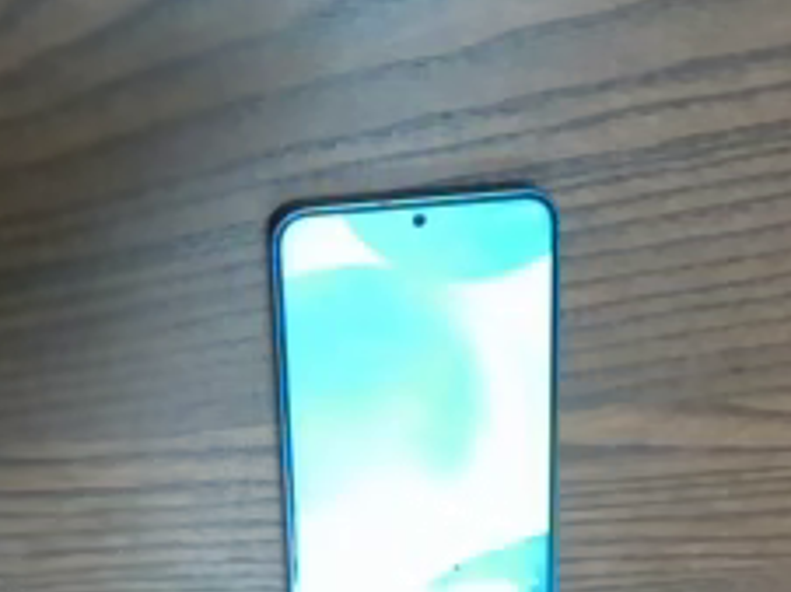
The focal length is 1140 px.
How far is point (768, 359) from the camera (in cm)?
33.4
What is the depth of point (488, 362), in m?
0.304
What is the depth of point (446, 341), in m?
0.300
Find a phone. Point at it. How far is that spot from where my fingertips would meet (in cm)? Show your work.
Where the fingertips would meet: at (384, 576), depth ≈ 9.5 cm
Phone: at (411, 274), depth ≈ 29.3 cm
Ahead = object depth − fingertip depth = 29.3 − 9.5 = 19.8 cm
Right of the fingertips ≈ 0.5 cm
Down from the fingertips ≈ -0.8 cm
Total distance = √(ahead² + right² + down²) = √(19.8² + 0.5² + (-0.8)²) = 19.8 cm
